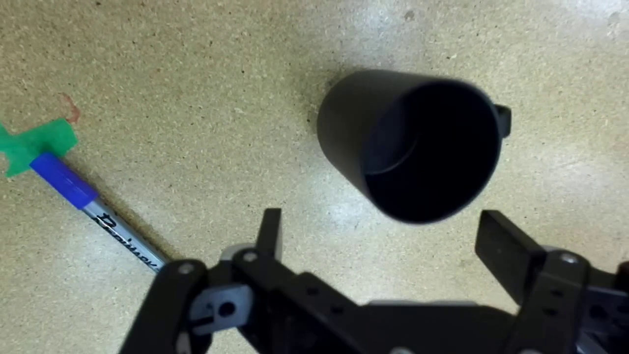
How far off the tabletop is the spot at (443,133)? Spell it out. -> two inches
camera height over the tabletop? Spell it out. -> eleven inches
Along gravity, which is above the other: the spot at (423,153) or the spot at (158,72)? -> the spot at (423,153)
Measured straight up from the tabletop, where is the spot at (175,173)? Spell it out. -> zero inches
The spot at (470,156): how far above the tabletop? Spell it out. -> three inches
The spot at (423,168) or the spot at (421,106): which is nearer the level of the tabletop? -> the spot at (421,106)
